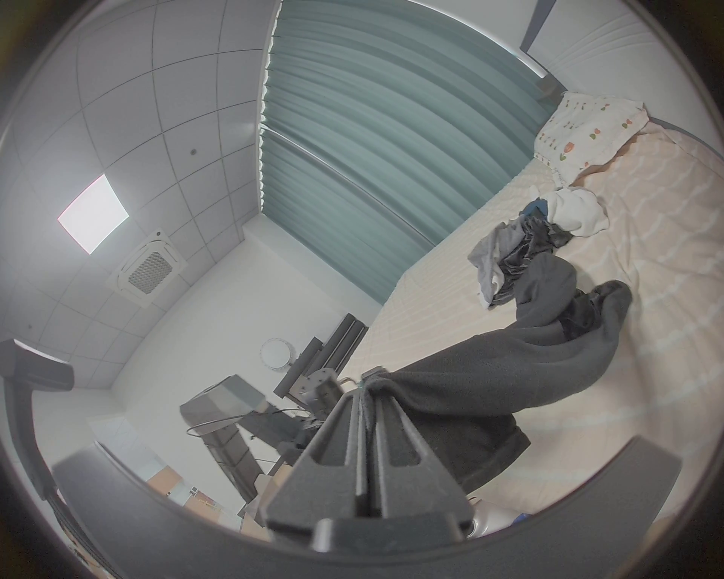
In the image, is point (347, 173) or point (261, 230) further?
point (261, 230)

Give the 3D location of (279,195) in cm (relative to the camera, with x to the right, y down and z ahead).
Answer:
(-125.2, -144.2, 269.6)

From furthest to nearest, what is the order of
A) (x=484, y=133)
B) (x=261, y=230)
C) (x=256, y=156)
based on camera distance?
(x=261, y=230) > (x=256, y=156) > (x=484, y=133)

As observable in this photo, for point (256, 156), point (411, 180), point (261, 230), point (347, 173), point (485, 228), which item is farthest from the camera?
point (261, 230)

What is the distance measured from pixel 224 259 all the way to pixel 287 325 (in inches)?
67.97

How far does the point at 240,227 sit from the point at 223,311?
149.2 cm

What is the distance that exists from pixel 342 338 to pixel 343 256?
4.180ft

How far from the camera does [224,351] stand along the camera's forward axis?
104.34 inches

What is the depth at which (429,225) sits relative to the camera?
1.868 m

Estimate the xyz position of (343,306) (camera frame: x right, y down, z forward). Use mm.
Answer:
(-286, 268, 3187)

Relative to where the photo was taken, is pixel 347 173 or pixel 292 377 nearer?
pixel 347 173

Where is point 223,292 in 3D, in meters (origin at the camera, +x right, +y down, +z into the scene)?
(-2.355, 0.048, 2.946)

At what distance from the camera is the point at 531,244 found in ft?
1.311

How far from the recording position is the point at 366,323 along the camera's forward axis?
10.514 feet

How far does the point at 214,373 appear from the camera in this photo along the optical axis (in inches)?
97.46

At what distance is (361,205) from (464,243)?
139.5 cm

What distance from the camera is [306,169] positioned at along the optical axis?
2.092 meters

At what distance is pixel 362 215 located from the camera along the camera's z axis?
2214 millimetres

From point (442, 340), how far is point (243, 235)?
3.845 meters

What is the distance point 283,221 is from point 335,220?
1.214m

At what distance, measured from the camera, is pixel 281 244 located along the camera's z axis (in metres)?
3.187

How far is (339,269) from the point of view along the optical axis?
129.31 inches
